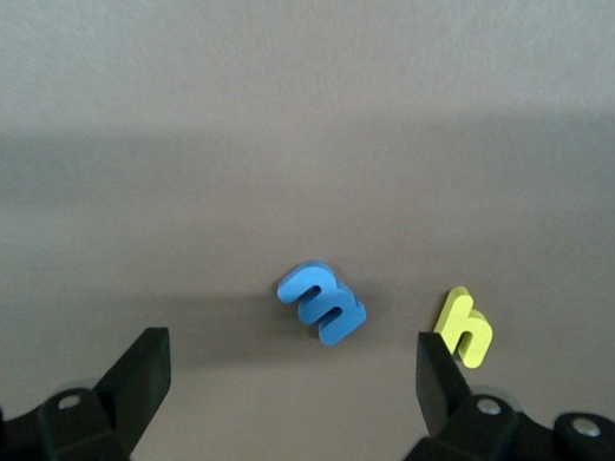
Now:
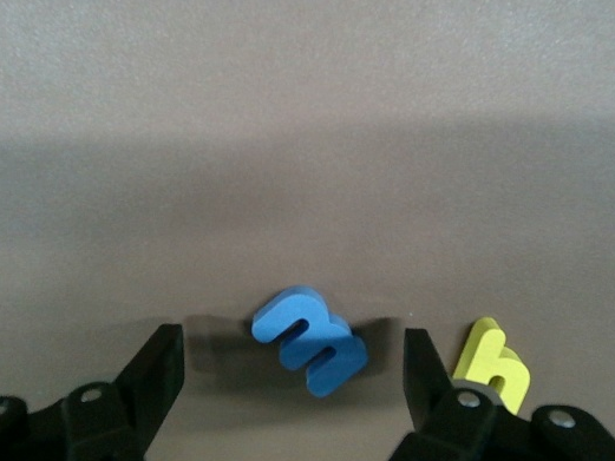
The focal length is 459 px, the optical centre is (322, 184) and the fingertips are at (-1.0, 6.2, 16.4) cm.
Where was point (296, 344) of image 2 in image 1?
[311, 304]
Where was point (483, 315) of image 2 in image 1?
[457, 285]
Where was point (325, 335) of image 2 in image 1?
[333, 298]
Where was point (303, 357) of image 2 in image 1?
[317, 315]
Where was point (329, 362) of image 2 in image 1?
[337, 319]
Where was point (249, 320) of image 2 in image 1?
[275, 285]
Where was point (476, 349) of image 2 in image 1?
[450, 310]
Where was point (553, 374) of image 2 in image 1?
[511, 331]
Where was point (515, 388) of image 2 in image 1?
[480, 341]
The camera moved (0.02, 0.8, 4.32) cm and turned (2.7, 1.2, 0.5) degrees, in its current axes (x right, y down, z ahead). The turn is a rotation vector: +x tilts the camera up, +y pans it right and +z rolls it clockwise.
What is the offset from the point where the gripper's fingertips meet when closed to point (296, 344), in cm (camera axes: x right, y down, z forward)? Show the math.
In image 1: (311, 304)
Lens distortion: small
With the camera's turn undone = (311, 304) rotated by (-2.7, -1.2, -0.5) degrees = (302, 328)
Disparity in y = 328 − 344 = -16 px
Pixels from centre = 328 − 184 = 144 px
Depth = (focal length × move down − pixels from centre × move ahead) / disparity = (459 × 0.8 − 144 × 4.32) / (-16) = (367.2 − 622.08) / (-16) = -254.88 / (-16) = 15.9 cm
Right of the camera = (x − centre x) × depth / focal length = (296 − 322) × 15.9 / 459 = -0.9 cm
Down from the camera = (y − centre y) × depth / focal length = (344 − 184) × 15.9 / 459 = 5.5 cm
Offset = (right, down, depth) − fingertips = (-0.9, 5.5, 15.9) − (-1.0, 6.2, 16.4) = (0.1, -0.7, -0.5) cm
Between the fingers? yes
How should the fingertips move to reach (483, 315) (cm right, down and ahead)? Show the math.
In image 1: (457, 285)
Lens distortion: small
With the camera's turn undone = (457, 285) rotated by (-2.7, -1.2, -0.5) degrees = (449, 306)
Disparity in x = 449 − 483 = -34 px
Pixels from centre = 449 − 322 = 127 px
Depth = (focal length × move right − pixels from centre × move ahead) / disparity = (459 × 0.02 − 127 × 4.32) / (-34) = (9.18 − 548.64) / (-34) = -539.46 / (-34) = 15.9 cm
Right of the camera = (x − centre x) × depth / focal length = (483 − 322) × 15.9 / 459 = 5.6 cm
Down from the camera = (y − centre y) × depth / focal length = (315 − 184) × 15.9 / 459 = 4.5 cm
Offset = (right, down, depth) − fingertips = (5.6, 4.5, 15.9) − (-1.0, 6.2, 16.4) = (6.6, -1.7, -0.5) cm
Between the fingers? no
